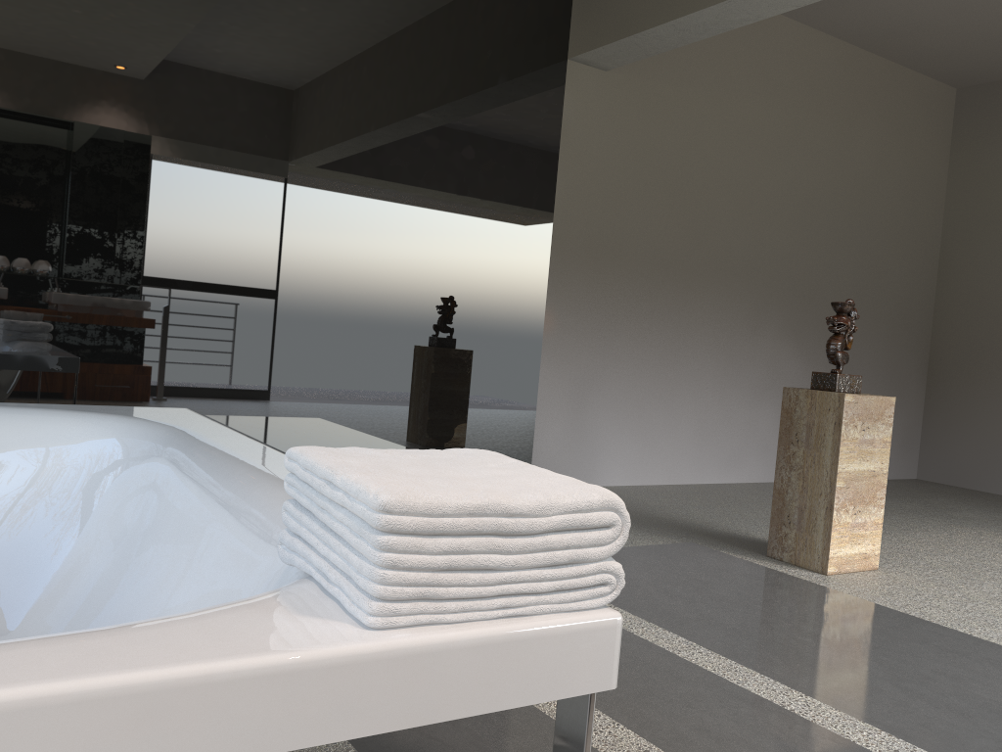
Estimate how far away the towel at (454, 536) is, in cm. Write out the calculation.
Edge pixels: (280, 534), (626, 541)
True size ≈ 40.3 cm
Apparent size = √((626 − 280)² + (541 − 534)²) = 346 px
Focal length ≈ 870 px
Distance = focal length × true size ÷ apparent size = 870 × 40.3 ÷ 346 = 101.3 cm
